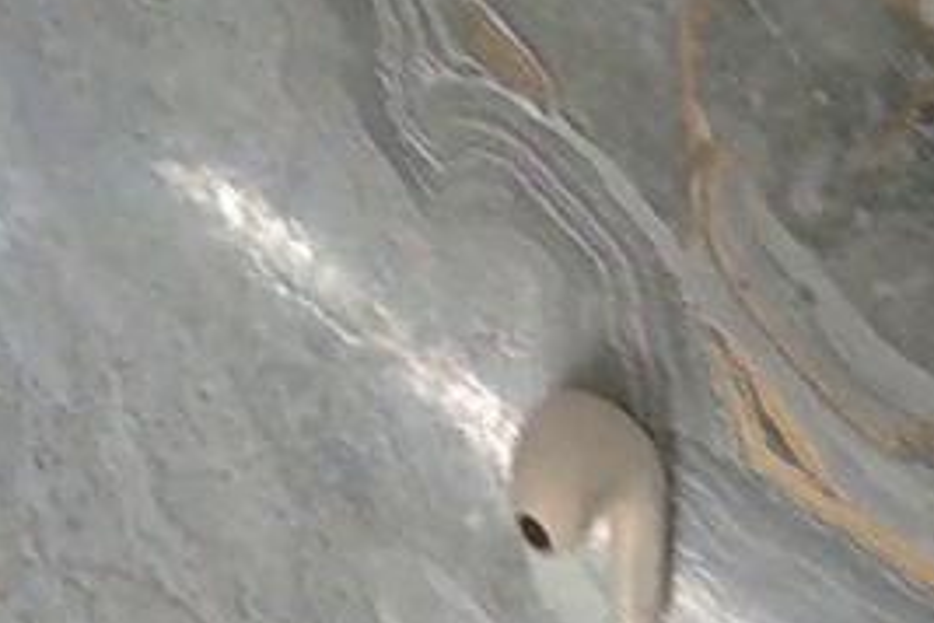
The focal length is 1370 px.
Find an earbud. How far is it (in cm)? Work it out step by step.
Pixel: (589, 463)
Endpoints: (512, 514), (666, 514)
Size in the image = 666 − 512 = 154 px
Real size ≈ 1.8 cm
Distance = focal length × real size / size in the image = 1370 × 1.8 / 154 = 16.0 cm
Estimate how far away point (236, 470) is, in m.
0.173
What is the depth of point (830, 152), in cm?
14.5
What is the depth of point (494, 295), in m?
0.159
